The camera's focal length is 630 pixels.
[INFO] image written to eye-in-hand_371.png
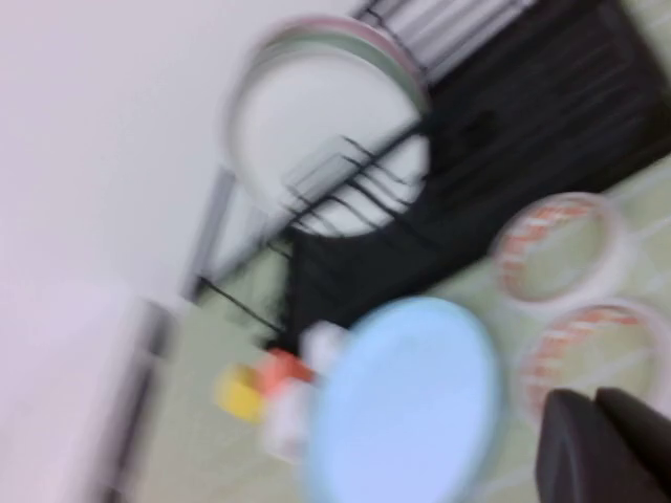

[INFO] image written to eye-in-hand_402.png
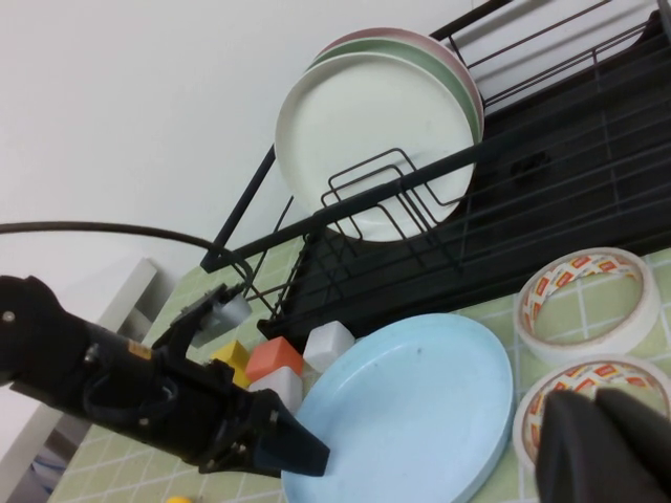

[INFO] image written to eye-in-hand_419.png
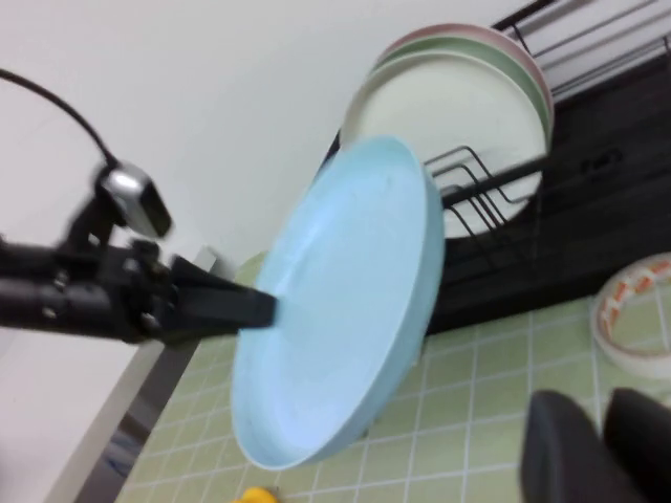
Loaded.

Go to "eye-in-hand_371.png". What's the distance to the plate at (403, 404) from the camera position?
around 474 mm
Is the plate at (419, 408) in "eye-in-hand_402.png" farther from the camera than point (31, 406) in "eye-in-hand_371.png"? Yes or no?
no
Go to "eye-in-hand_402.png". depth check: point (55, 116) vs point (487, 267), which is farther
point (55, 116)
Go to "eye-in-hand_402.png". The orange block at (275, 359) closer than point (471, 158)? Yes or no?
no
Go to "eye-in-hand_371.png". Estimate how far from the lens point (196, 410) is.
around 717 mm
